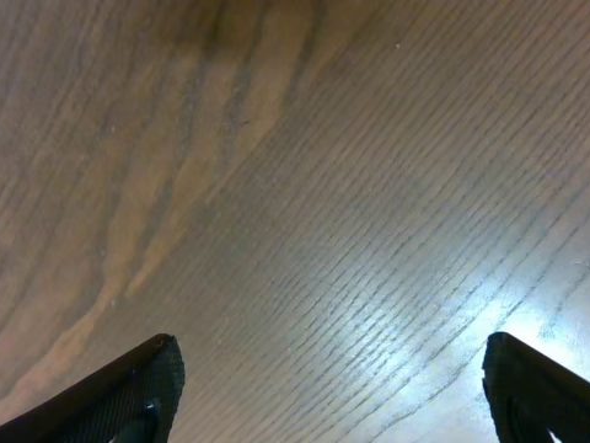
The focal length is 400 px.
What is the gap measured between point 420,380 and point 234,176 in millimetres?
151

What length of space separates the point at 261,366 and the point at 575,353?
0.562 ft

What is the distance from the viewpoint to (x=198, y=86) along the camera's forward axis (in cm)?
19.6

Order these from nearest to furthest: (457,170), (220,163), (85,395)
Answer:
(85,395), (457,170), (220,163)

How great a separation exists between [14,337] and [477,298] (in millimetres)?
279

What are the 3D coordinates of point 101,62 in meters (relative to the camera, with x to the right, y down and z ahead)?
(-0.094, -0.078, 0.201)

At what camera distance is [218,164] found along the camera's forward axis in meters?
0.205

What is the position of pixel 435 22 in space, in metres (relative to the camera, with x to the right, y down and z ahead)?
(0.061, -0.087, 0.168)

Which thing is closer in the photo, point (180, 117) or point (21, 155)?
point (180, 117)

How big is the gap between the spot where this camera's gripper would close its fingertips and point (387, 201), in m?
0.115

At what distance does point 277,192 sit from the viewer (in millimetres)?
203

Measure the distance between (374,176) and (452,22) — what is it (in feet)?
0.246

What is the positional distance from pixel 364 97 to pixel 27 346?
25.4 cm

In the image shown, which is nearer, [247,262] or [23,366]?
[247,262]

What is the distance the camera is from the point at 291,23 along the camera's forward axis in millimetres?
180

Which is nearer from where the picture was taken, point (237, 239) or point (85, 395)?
point (85, 395)

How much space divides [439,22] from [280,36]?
71mm

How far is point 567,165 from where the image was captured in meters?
0.173

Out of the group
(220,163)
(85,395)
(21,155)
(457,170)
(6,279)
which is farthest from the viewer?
(6,279)

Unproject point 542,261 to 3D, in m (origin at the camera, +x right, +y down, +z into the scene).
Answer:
(0.122, 0.020, 0.187)

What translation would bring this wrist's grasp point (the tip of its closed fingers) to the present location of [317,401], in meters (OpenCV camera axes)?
(0.006, 0.071, 0.139)

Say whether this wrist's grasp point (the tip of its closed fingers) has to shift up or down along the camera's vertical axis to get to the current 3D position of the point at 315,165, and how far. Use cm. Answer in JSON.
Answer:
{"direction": "up", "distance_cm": 6.2}

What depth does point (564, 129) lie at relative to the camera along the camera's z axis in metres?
0.169

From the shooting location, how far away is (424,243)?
7.71 inches

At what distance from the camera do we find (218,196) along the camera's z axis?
0.687 ft

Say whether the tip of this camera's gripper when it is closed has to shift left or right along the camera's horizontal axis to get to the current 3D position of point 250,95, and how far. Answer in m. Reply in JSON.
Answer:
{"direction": "left", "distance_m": 0.028}

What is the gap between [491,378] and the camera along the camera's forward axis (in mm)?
89
